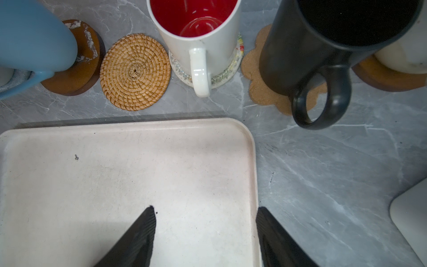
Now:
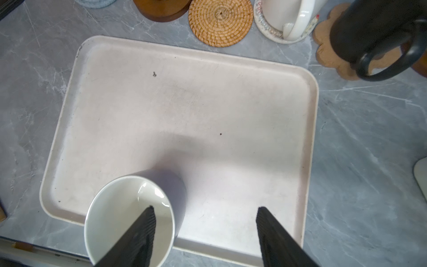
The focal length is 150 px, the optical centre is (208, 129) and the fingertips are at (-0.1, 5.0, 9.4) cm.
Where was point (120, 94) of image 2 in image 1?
[45, 187]
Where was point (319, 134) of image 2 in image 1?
[268, 190]
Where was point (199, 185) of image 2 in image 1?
out of view
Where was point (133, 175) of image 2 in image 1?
out of view
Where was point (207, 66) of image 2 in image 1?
[130, 135]
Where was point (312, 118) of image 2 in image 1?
[253, 176]
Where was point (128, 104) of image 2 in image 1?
[55, 197]
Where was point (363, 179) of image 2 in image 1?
[329, 235]
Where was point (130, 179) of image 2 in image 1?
out of view
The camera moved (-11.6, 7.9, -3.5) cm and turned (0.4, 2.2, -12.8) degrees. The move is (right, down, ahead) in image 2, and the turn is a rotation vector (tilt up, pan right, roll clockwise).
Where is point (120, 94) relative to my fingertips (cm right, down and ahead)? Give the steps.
In image 1: (45, 187)
Lens distortion: small
Without the rotation = (45, 187) rotated by (-0.4, -2.2, 12.8) degrees = (22, 151)
Disparity in x = 22 - 120 = -98 px
Pixels from centre = 22 - 208 = -186 px
Depth = (focal length × move right - pixels from centre × move ahead) / disparity = (150 × (-11.6) - (-186) × (-3.5)) / (-98) = (-1740 - 651) / (-98) = -2391 / (-98) = 24.4 cm
Right of the camera ≈ -14.2 cm
Down from the camera ≈ -5.3 cm
From the fingertips = (right, down, depth) - fingertips = (-14.2, -5.3, 24.4) - (-0.1, 5.0, 9.4) = (-14.1, -10.3, 15.0) cm
Between the fingers? no
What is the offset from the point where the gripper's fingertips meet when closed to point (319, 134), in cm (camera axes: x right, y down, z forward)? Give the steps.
In image 1: (268, 190)
Lens distortion: small
Without the rotation = (268, 190) rotated by (-0.4, -2.2, 12.8) degrees = (247, 201)
Disparity in x = 247 - 319 = -72 px
Pixels from centre = 247 - 208 = 39 px
Depth = (focal length × move right - pixels from centre × move ahead) / disparity = (150 × (-11.6) - 39 × (-3.5)) / (-72) = (-1740 - (-136.5)) / (-72) = -1603.5 / (-72) = 22.3 cm
Right of the camera = (x - centre x) × depth / focal length = (319 - 208) × 22.3 / 150 = 16.5 cm
Down from the camera = (y - centre y) × depth / focal length = (134 - 129) × 22.3 / 150 = 0.7 cm
From the fingertips = (right, down, depth) - fingertips = (16.5, 0.7, 22.3) - (-0.1, 5.0, 9.4) = (16.6, -4.3, 12.9) cm
Between the fingers? no
